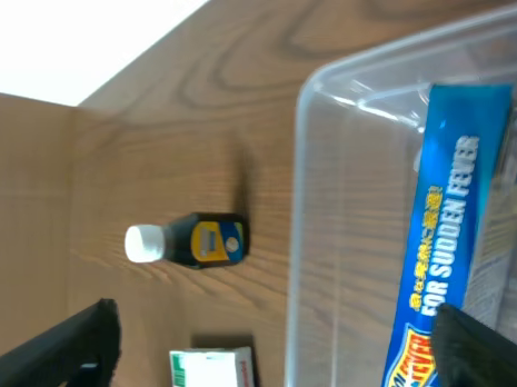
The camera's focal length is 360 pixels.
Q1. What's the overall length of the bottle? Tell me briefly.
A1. Roughly 112 mm.

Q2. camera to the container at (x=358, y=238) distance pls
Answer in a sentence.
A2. Its depth is about 267 mm.

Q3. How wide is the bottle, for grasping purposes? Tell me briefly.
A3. 44 mm or so.

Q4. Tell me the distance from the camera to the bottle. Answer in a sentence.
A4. It's roughly 320 mm from the lens.

